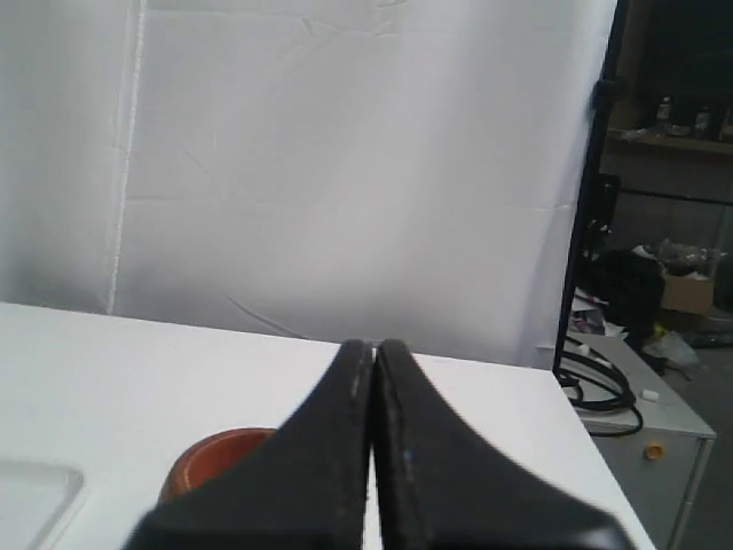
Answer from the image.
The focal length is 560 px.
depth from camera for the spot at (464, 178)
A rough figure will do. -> 763 mm
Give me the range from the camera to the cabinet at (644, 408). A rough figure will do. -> 1071 mm
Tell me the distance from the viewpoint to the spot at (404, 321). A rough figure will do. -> 820 mm
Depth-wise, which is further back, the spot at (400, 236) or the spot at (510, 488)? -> The spot at (400, 236)
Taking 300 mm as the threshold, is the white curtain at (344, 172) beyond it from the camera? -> Yep
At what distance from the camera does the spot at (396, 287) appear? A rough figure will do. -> 808 mm
